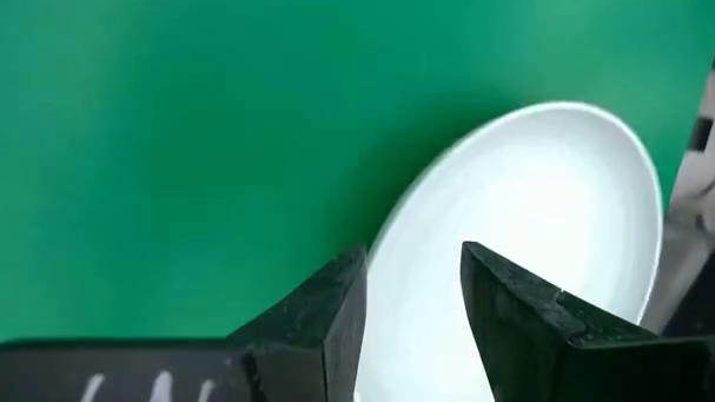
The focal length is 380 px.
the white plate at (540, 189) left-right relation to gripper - Right
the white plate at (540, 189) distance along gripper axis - 10.7 centimeters
